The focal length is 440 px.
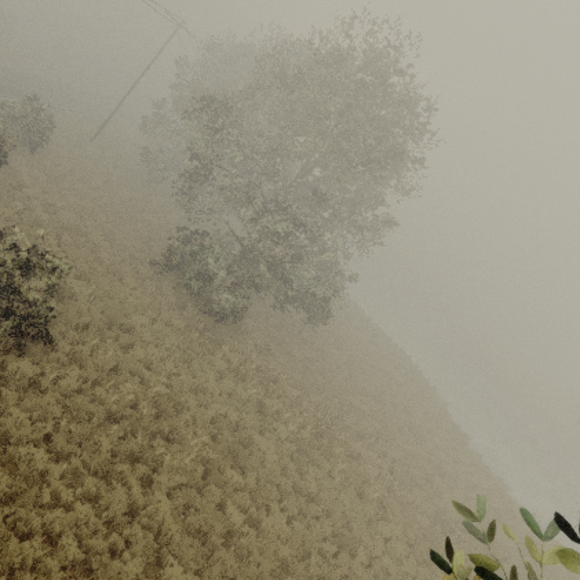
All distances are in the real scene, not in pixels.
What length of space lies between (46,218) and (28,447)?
11468 millimetres

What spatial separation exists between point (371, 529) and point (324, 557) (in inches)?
98.2

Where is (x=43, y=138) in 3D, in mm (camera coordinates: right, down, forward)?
(-14126, -8670, 23080)

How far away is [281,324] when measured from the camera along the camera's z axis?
86.4 feet

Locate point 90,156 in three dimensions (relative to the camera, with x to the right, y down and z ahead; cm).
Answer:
(-1430, -958, 2932)

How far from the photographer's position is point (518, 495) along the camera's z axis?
29.1 meters

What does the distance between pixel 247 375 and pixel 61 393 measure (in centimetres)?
807

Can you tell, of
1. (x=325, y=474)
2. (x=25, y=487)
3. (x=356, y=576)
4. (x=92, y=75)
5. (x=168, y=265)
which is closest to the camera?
(x=25, y=487)

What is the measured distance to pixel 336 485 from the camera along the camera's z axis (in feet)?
53.2

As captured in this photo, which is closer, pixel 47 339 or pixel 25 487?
pixel 25 487

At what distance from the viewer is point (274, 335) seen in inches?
944

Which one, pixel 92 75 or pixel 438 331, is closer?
pixel 438 331

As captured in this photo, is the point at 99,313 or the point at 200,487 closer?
the point at 200,487

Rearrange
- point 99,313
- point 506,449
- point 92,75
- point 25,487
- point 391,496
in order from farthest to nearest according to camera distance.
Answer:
1. point 92,75
2. point 506,449
3. point 391,496
4. point 99,313
5. point 25,487

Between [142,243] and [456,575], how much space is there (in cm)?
2192

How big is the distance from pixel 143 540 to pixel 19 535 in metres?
2.37

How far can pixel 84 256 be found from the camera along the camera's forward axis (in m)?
17.0

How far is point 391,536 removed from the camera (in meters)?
16.3

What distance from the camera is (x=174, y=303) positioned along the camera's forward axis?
760 inches

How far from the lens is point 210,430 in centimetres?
1433
